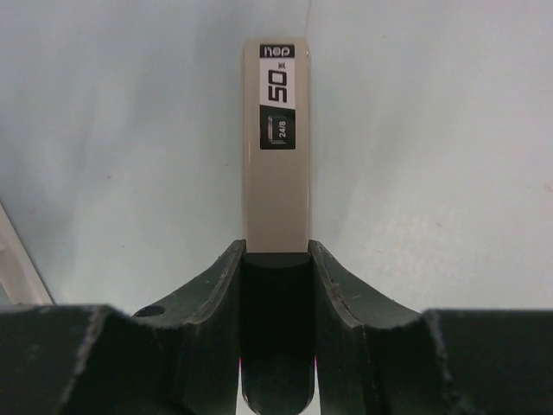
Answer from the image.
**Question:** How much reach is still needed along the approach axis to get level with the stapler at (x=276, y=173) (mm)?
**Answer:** 12

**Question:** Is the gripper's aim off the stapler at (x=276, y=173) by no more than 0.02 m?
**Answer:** nope

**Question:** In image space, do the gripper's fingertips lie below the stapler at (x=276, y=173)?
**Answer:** yep

